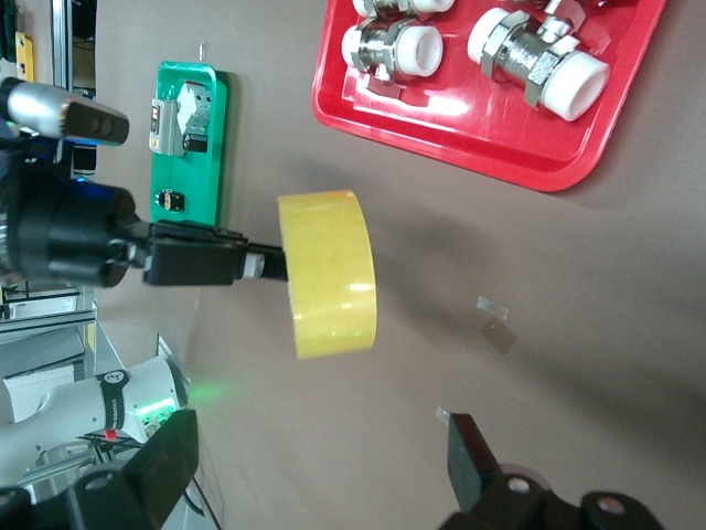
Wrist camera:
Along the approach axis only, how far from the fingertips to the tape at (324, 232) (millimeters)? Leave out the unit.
122
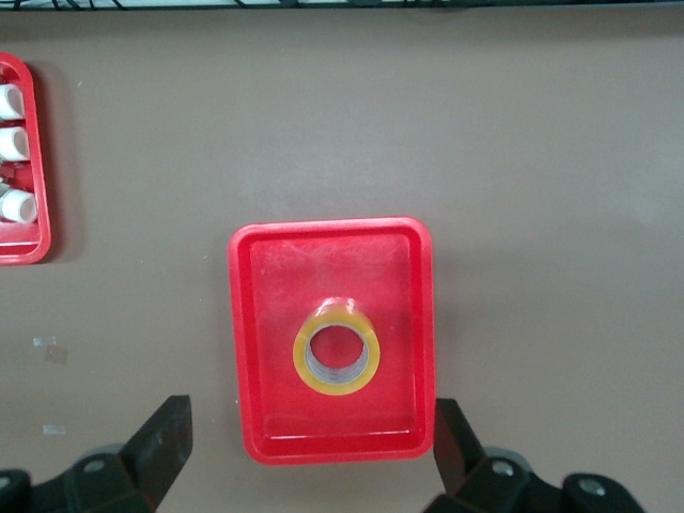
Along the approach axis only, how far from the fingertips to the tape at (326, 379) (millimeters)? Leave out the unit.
364
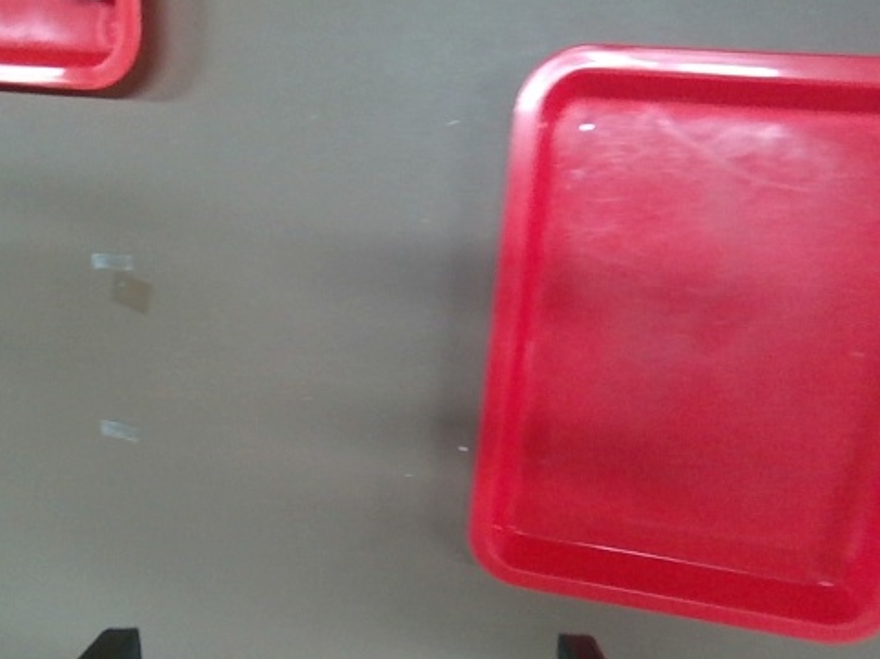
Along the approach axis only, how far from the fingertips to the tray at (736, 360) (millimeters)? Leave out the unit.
267
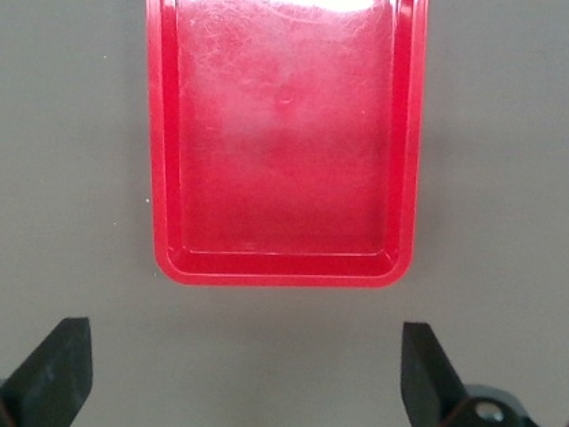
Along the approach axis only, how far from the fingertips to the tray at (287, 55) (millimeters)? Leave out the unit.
382
